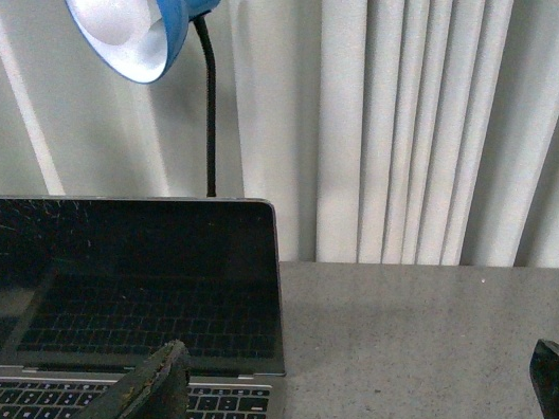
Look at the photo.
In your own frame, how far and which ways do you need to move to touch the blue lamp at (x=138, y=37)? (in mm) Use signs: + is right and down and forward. [-160, -55, 323]
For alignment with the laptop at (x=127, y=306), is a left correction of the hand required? Yep
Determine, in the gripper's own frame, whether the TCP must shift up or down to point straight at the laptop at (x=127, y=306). down
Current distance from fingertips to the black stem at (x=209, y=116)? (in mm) 417
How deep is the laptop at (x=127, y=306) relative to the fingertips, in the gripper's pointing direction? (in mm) 228
